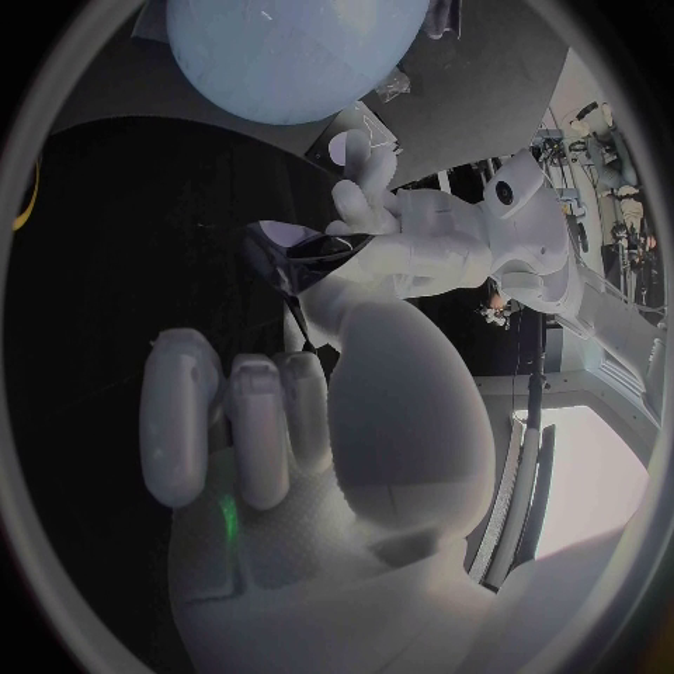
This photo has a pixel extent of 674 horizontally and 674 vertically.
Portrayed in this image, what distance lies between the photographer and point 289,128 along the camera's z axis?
0.272 meters

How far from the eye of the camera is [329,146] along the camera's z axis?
0.331m

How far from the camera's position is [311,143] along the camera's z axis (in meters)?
0.327

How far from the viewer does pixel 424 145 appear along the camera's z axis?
346 mm

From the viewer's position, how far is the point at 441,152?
366mm

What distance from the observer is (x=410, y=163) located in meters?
0.422

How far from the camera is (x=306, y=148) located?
336 millimetres
